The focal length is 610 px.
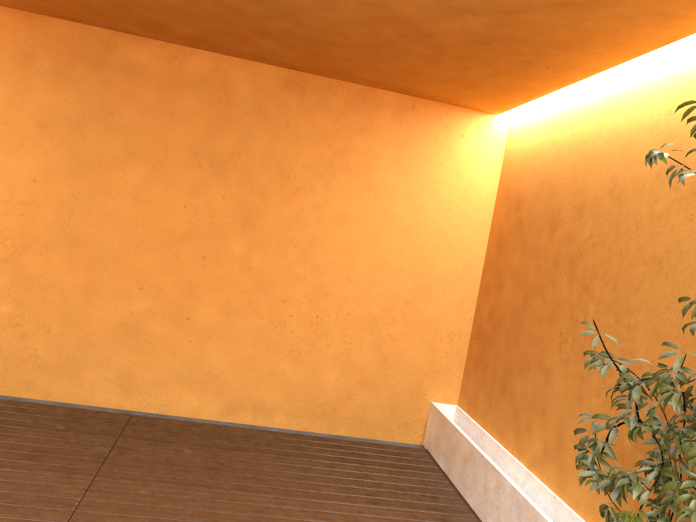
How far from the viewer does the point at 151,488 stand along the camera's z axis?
3694mm

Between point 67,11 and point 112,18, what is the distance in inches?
13.3

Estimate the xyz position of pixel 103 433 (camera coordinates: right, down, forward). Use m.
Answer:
(-1.78, 1.25, 4.41)

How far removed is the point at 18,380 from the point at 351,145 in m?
3.31

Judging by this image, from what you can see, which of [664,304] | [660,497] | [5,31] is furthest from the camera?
[5,31]

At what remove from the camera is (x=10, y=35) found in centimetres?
467

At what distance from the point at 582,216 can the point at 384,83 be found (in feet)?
6.45

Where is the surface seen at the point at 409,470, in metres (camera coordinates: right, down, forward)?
(0.48, 1.64, 4.73)

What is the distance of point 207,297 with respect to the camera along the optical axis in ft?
16.6

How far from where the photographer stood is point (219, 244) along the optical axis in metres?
5.03

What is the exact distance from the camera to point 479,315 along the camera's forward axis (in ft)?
17.4

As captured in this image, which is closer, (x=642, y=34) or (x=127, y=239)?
(x=642, y=34)

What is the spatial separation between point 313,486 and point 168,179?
8.66 ft

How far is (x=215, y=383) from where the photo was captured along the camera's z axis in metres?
5.11

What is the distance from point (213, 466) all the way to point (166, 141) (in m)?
2.55

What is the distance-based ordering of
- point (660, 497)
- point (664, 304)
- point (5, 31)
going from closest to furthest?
point (660, 497) → point (664, 304) → point (5, 31)

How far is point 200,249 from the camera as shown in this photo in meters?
5.01

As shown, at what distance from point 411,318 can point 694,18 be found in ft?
10.4

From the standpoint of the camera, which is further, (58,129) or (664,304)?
(58,129)

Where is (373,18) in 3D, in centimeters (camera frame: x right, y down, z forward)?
(15, -141, 353)

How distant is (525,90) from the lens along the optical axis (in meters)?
4.44

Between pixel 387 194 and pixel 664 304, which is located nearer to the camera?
pixel 664 304

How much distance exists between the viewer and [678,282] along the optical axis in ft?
9.74
